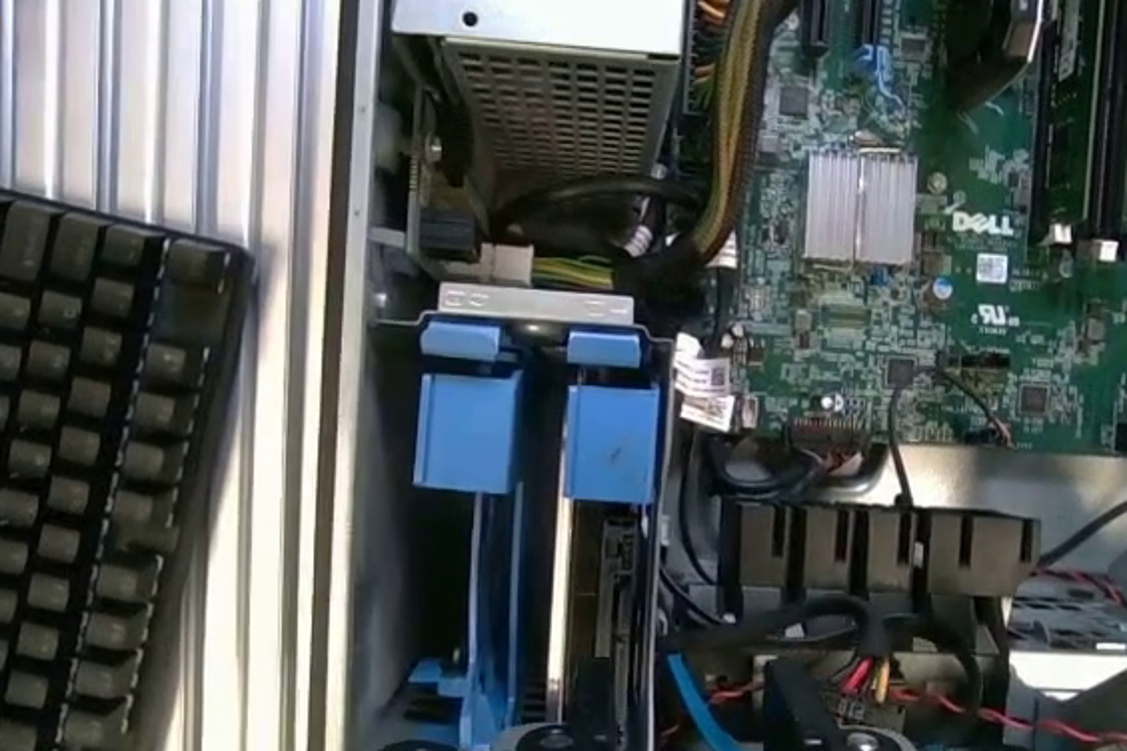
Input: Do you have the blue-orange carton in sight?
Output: no
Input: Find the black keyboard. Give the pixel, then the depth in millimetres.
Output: [94, 556], 301mm
